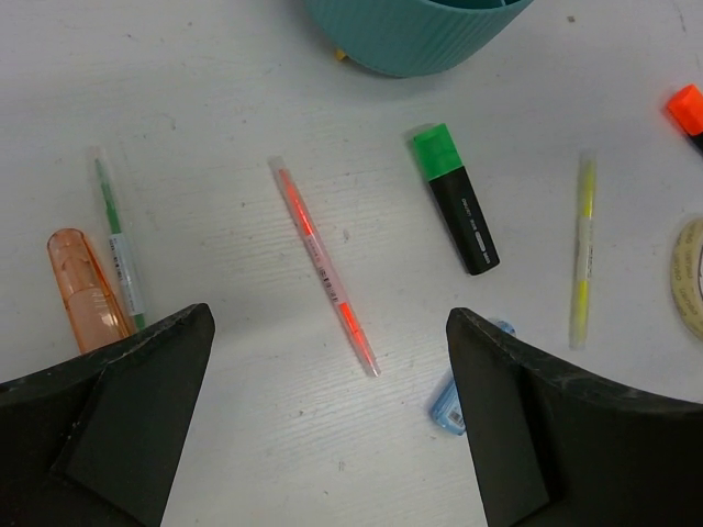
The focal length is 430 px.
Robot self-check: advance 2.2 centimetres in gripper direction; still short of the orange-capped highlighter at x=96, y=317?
Yes
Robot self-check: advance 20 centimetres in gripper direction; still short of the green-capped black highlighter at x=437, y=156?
No
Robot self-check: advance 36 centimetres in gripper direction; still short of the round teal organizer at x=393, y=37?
No
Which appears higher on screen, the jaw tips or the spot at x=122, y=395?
The jaw tips
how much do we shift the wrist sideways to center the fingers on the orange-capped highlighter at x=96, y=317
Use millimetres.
left 134
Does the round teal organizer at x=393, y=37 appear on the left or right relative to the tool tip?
right
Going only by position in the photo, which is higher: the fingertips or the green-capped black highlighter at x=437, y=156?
The green-capped black highlighter at x=437, y=156
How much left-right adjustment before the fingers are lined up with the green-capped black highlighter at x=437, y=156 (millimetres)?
right 68
